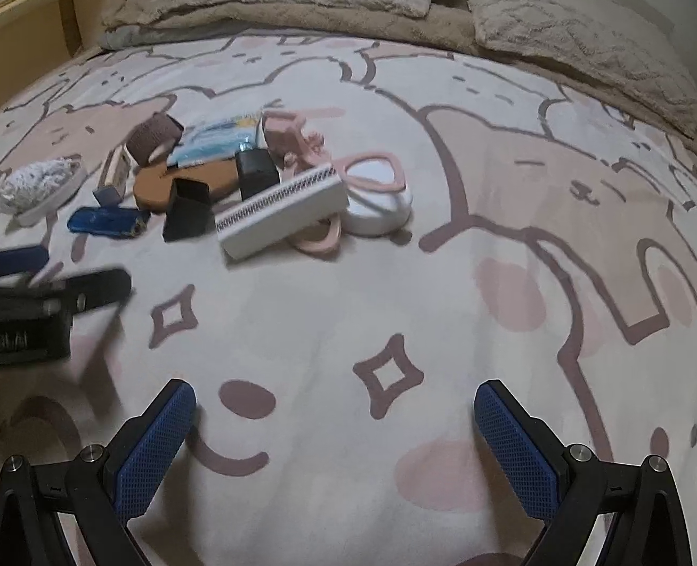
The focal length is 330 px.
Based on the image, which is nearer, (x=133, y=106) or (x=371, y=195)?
(x=371, y=195)

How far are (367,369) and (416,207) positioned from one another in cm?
10.7

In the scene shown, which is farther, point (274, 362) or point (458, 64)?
point (458, 64)

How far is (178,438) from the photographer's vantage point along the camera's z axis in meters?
0.09

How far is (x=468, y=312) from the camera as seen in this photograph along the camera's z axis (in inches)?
5.77

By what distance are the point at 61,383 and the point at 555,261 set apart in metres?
0.28

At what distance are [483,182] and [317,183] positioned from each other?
133 mm

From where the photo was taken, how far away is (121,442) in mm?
65

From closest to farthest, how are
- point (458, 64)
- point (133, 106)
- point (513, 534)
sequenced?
point (513, 534) < point (133, 106) < point (458, 64)

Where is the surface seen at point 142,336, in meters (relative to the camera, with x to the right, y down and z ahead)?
(-0.095, 0.025, 0.129)

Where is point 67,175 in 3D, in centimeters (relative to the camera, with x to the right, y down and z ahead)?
(-25.3, -10.0, 20.5)

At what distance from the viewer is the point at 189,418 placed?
100 millimetres

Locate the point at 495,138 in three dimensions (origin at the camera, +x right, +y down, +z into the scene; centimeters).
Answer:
(13.8, -13.5, 26.3)

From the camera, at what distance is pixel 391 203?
171 millimetres

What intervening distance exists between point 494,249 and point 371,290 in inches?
3.13

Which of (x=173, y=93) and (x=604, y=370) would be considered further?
(x=173, y=93)

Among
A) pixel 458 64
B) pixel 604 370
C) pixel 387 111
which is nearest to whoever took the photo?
pixel 604 370

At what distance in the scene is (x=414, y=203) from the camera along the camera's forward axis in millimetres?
194

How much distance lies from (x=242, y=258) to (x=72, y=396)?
113 millimetres

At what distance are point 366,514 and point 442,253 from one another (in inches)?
5.06

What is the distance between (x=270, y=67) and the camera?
360 mm

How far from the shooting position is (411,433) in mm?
111

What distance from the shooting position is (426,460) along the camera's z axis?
0.341ft
